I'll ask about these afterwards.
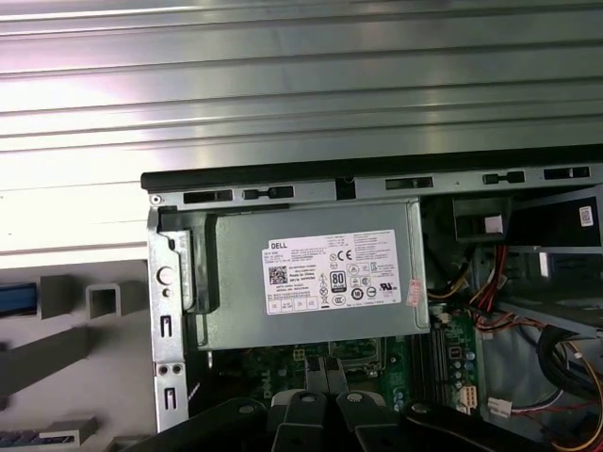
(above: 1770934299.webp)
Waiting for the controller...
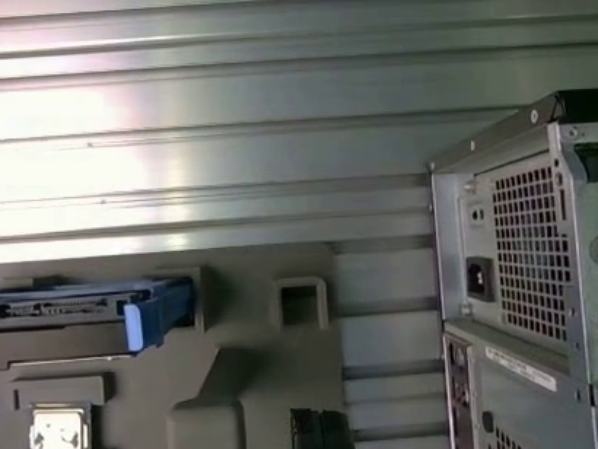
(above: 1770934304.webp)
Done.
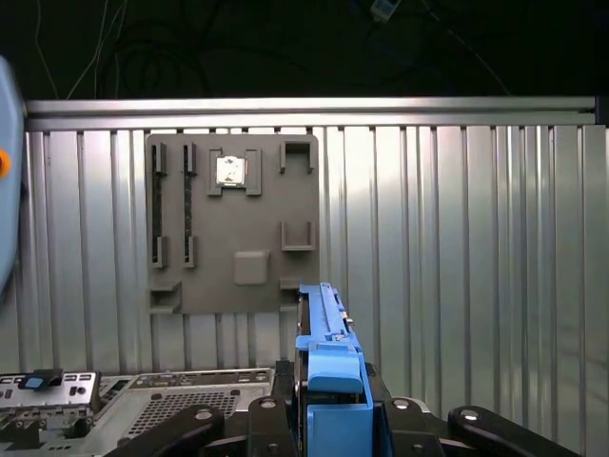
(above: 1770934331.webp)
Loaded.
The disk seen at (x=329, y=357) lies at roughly 120 mm from the camera.
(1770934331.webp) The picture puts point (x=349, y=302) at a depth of 480 mm.
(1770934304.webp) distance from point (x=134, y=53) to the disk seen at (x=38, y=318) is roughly 216 mm
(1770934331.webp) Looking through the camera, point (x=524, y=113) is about 488 mm away.
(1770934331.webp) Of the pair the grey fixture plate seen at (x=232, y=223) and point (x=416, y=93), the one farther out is point (x=416, y=93).
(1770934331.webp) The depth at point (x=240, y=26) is 1277 mm.
